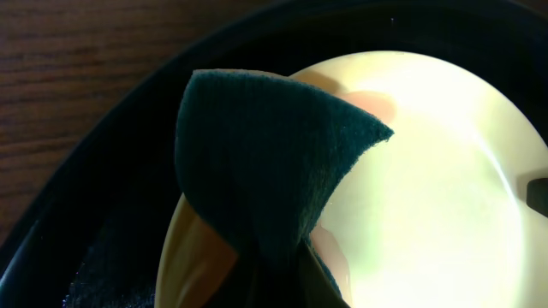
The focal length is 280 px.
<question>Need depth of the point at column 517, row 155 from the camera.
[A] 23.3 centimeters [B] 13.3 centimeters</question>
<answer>B</answer>
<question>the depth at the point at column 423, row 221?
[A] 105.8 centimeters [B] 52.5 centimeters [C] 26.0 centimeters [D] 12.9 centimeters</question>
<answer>D</answer>
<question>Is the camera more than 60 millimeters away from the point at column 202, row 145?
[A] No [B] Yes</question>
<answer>B</answer>
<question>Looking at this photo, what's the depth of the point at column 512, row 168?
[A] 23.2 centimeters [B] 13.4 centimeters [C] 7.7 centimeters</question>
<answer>B</answer>
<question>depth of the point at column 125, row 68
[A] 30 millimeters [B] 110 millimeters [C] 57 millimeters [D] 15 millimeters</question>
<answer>B</answer>
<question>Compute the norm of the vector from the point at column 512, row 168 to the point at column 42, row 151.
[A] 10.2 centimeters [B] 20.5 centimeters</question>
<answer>B</answer>
